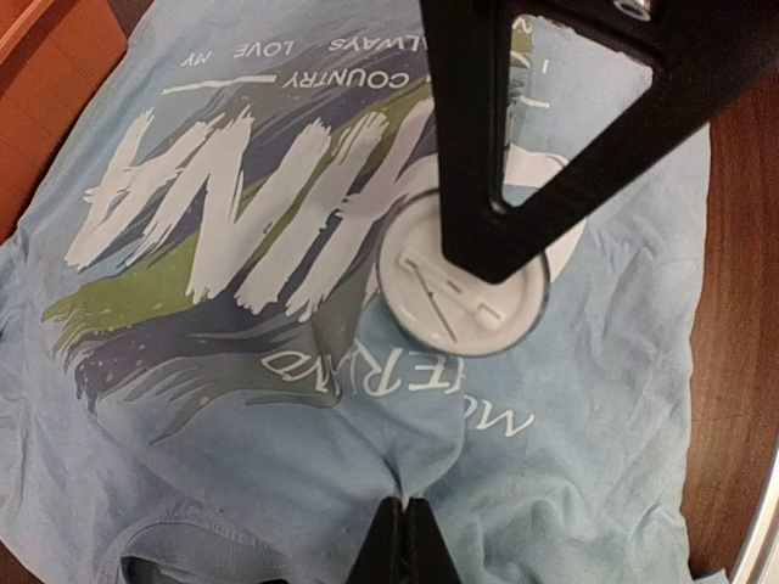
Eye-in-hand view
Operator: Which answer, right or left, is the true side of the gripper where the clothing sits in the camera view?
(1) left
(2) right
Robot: 1
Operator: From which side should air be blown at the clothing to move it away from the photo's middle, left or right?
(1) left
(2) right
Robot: 2
